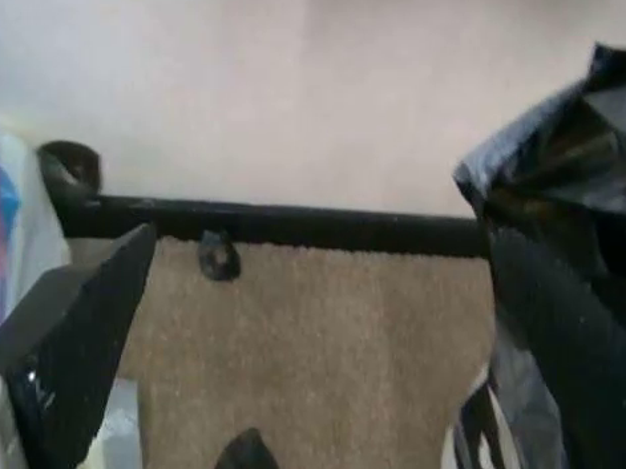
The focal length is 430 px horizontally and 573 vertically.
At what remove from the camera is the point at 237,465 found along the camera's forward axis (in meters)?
0.410

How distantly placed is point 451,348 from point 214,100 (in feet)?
1.134

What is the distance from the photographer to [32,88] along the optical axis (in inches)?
15.90

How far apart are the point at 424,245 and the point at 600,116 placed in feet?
1.063

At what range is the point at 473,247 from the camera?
58.0cm

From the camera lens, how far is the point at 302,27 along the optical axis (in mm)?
385

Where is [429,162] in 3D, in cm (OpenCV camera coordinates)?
(13.3, -6.1, 50.1)

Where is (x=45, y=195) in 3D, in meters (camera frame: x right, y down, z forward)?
(-0.296, -0.032, 0.459)

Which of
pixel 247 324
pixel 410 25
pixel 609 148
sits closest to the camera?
pixel 609 148

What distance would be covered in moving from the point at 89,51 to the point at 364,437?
0.393 m

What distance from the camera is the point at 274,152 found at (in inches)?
18.72

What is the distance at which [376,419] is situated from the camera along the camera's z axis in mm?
465

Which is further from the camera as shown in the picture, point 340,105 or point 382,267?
point 382,267

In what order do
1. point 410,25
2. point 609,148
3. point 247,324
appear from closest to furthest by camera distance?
point 609,148
point 410,25
point 247,324

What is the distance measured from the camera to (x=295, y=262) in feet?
1.781

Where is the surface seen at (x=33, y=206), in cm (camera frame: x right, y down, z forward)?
(-28.9, -2.2, 42.8)

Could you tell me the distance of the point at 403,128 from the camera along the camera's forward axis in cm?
46.6

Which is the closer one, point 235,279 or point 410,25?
point 410,25

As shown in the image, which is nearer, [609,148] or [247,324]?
[609,148]

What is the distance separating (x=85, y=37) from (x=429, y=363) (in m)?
0.441

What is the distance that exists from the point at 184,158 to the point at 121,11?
138mm

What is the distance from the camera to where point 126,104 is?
16.63 inches
